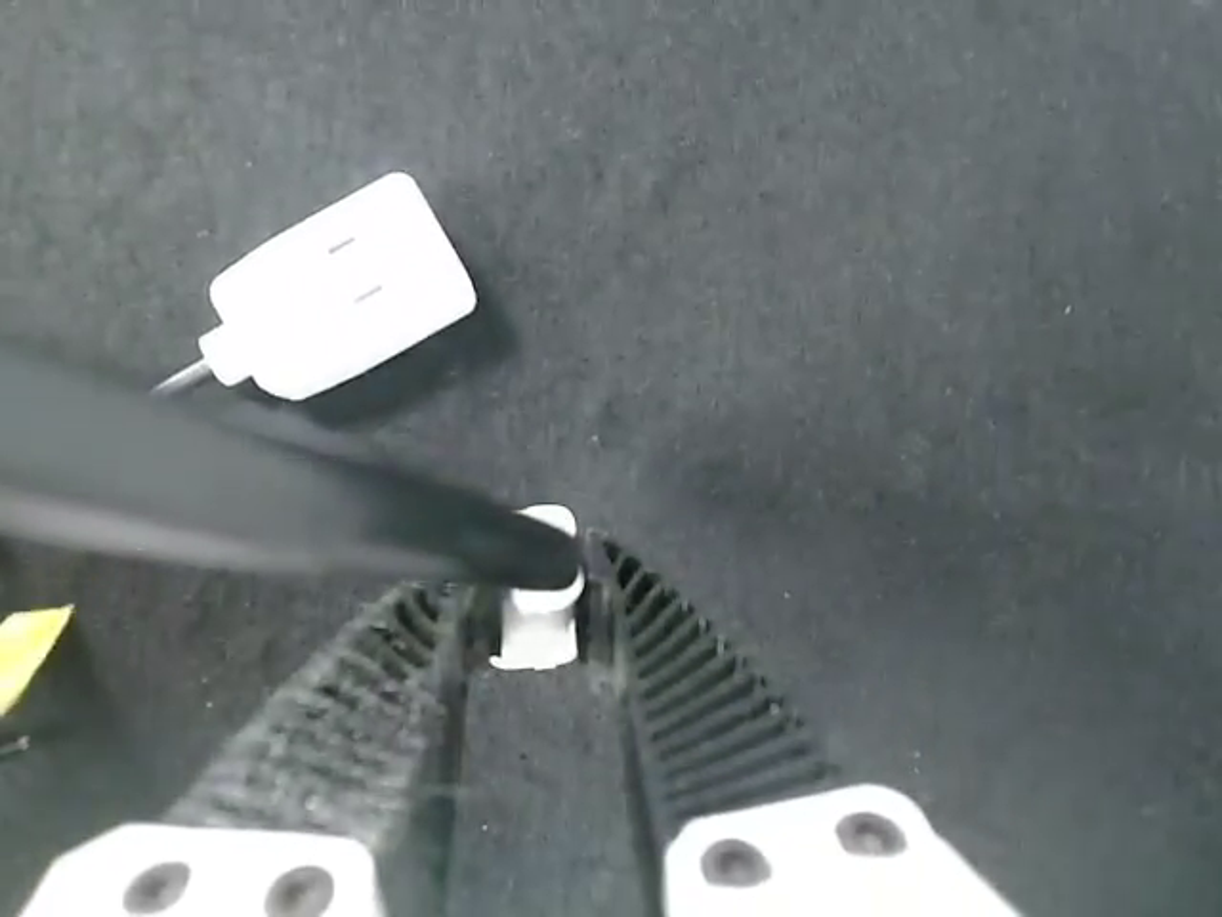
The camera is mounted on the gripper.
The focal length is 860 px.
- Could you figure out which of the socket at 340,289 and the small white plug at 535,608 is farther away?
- The socket
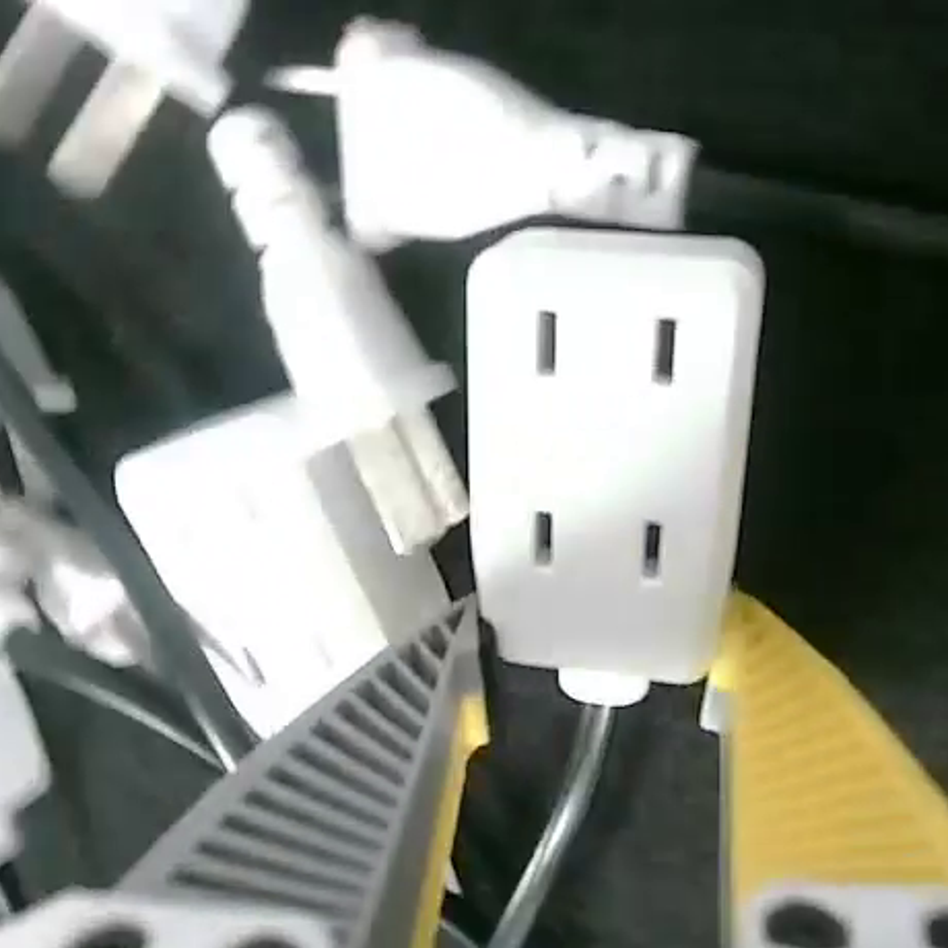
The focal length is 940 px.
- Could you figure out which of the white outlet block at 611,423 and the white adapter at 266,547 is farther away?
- The white adapter
